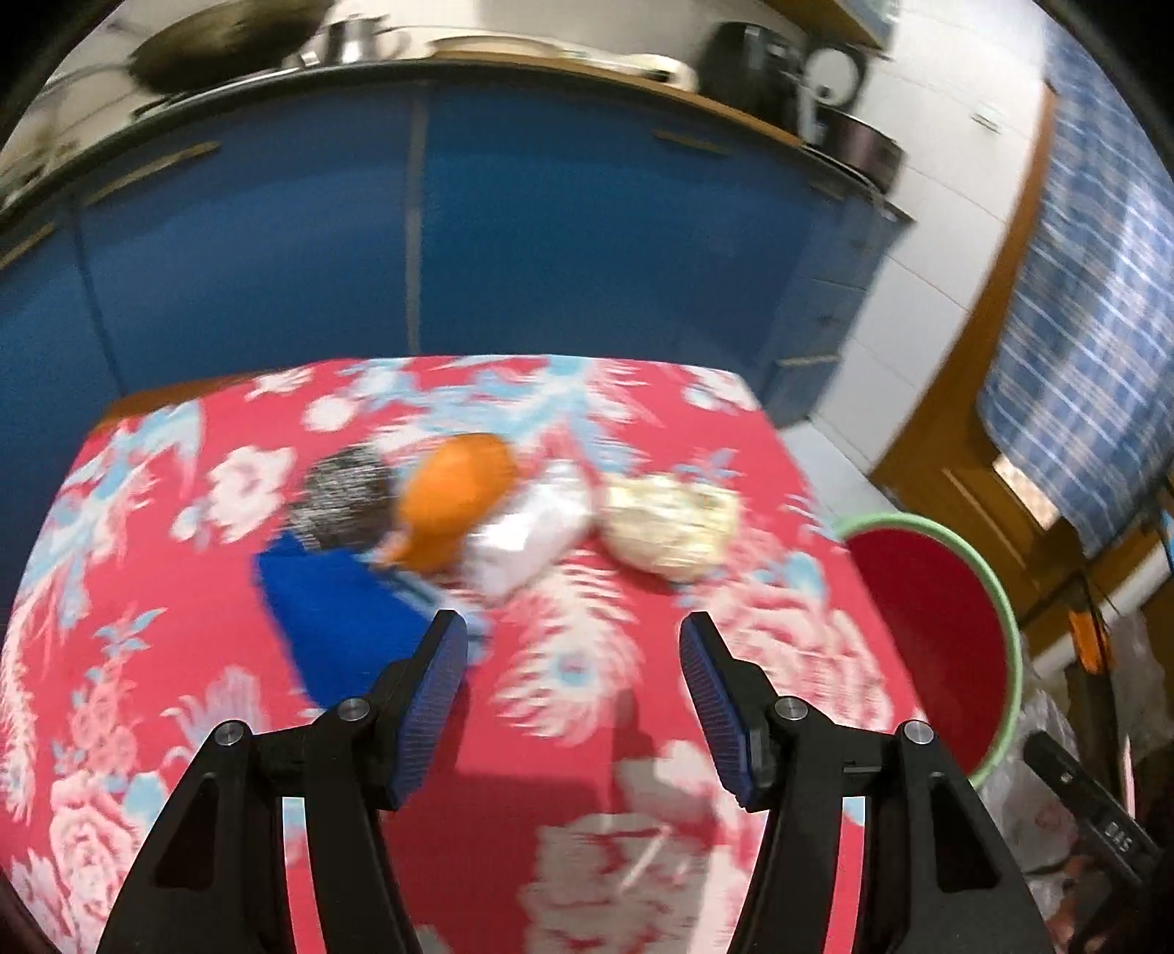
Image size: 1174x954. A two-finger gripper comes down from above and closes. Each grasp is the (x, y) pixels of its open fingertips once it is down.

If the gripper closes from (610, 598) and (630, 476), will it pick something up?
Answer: Yes

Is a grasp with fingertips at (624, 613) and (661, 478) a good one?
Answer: Yes

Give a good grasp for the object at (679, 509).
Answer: [[595, 497], [718, 586]]

